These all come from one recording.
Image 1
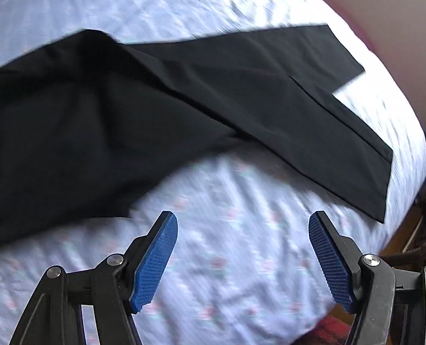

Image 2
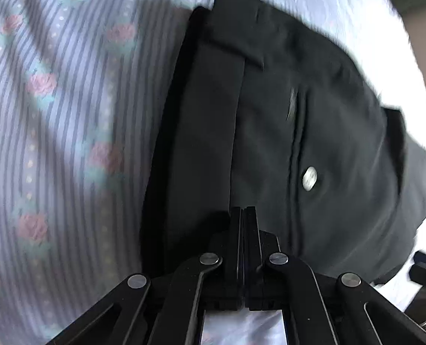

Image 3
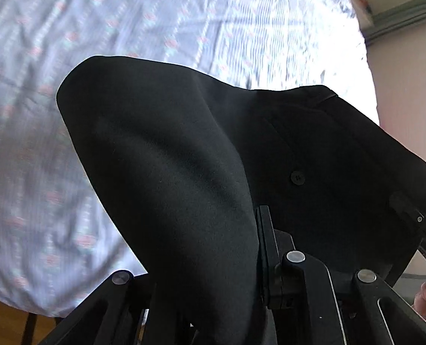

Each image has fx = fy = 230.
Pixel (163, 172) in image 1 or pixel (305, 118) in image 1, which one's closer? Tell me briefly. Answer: Pixel (163, 172) in image 1 is closer.
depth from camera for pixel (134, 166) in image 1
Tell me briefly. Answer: Approximately 26.3cm.
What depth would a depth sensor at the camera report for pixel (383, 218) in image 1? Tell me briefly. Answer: Estimated at 34.5cm.
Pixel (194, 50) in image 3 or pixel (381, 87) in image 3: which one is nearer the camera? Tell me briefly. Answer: It looks like pixel (194, 50) in image 3 is nearer.
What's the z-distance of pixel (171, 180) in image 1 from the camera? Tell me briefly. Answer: Maybe 28.5cm.
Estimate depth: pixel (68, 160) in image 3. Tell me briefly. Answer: The camera is 25.6cm from pixel (68, 160) in image 3.
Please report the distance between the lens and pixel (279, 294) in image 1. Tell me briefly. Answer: Depth: 26.7cm.
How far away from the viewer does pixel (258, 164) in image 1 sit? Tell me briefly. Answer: Maybe 31.8cm.
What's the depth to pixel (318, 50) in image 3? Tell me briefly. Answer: Maybe 60.4cm.
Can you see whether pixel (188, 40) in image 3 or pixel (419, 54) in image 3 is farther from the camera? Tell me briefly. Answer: My answer is pixel (419, 54) in image 3.
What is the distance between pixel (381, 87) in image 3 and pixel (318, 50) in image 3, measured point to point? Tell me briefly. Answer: Estimated: 135.4cm.
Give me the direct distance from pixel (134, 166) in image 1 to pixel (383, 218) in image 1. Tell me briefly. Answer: My estimate is 43.3cm.
